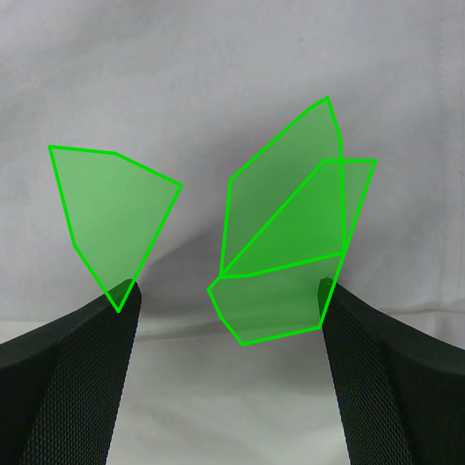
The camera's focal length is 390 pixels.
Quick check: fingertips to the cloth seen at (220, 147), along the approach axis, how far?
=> Measured along the approach axis, the fingertips are short of the cloth seen at (220, 147) by 3.3 cm.
